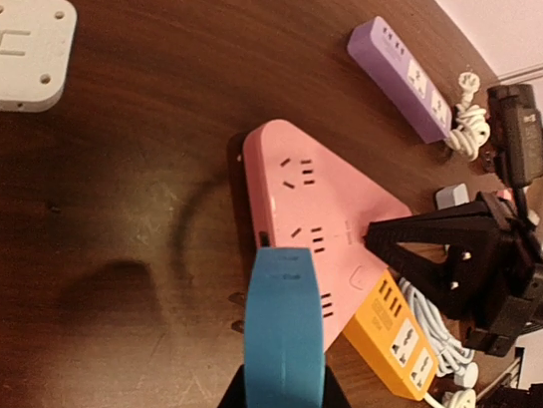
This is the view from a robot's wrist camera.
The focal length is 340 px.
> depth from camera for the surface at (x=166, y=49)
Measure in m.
0.192 m
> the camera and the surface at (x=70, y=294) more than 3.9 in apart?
yes
